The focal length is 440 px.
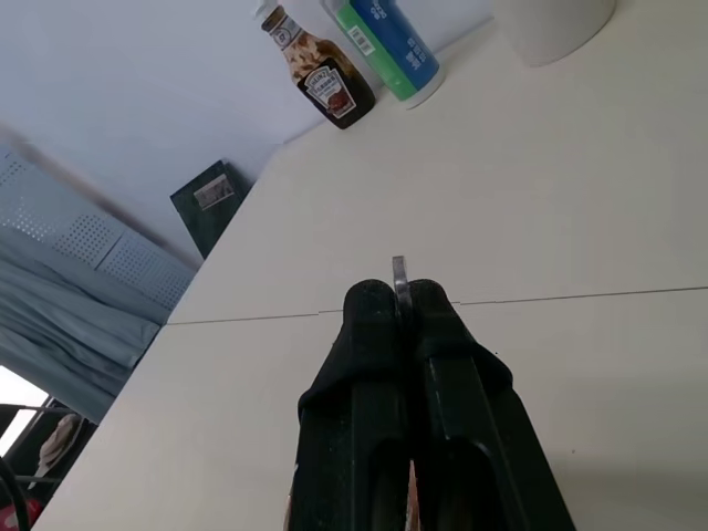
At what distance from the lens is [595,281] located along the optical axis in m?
0.214

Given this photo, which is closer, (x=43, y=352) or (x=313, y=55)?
(x=313, y=55)

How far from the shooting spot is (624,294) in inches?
7.86

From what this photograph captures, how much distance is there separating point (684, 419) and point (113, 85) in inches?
40.83

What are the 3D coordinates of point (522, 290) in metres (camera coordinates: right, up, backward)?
(0.097, -0.014, -0.242)

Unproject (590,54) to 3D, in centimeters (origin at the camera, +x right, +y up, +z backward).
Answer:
(18.5, 16.1, -33.1)

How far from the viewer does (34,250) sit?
126.4cm

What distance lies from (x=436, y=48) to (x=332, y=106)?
0.155 meters

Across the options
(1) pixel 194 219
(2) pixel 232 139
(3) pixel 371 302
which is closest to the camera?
(3) pixel 371 302

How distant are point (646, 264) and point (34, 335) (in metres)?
1.465

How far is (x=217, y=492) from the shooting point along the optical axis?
0.325m

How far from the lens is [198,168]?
1030mm

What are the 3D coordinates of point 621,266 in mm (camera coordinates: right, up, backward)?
(132, -1, -209)

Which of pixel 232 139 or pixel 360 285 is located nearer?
pixel 360 285

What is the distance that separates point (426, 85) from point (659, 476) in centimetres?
42.9

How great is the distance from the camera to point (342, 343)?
0.247ft

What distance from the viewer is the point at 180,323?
2.084 ft

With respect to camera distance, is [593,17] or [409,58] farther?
[409,58]

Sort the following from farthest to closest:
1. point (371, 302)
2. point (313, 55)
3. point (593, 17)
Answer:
point (313, 55) → point (593, 17) → point (371, 302)

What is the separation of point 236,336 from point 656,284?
1.262 feet

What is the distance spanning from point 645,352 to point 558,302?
49 millimetres

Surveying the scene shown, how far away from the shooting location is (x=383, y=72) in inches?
18.93

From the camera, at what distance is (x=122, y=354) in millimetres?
1316
